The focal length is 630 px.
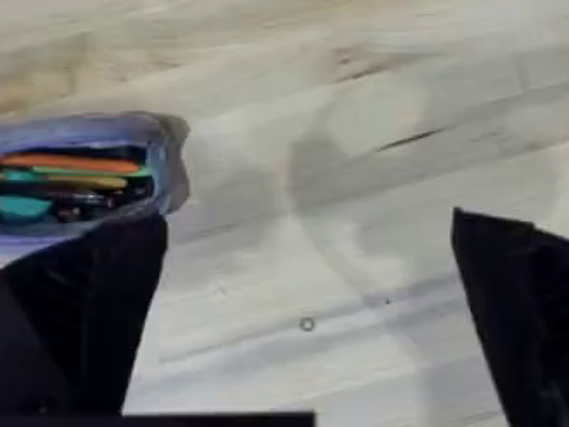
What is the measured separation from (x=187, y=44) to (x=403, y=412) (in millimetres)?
339

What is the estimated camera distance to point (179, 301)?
51.4cm

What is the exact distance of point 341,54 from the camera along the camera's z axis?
1.605 ft

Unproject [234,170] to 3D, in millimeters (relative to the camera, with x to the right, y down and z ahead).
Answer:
(-39, -35, 502)

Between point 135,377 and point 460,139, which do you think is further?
point 135,377

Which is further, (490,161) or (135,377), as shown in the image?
(135,377)

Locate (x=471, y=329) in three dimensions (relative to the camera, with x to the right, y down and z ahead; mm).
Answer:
(148, 91, 502)

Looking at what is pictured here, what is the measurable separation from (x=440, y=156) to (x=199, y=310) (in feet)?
0.744

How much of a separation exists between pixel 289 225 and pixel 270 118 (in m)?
0.086

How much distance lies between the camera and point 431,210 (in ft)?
1.625

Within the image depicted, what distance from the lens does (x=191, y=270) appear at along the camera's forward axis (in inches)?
20.15

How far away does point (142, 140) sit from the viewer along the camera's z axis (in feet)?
1.463

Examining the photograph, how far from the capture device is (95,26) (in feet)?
1.639

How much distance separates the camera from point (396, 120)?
491 millimetres

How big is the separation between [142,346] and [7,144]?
190 millimetres

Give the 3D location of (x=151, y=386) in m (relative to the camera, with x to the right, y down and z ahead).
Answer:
(-0.107, 0.139, 0.522)

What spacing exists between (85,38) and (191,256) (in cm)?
19.3

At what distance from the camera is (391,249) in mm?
500

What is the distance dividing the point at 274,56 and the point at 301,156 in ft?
0.269

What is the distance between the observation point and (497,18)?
0.479 m
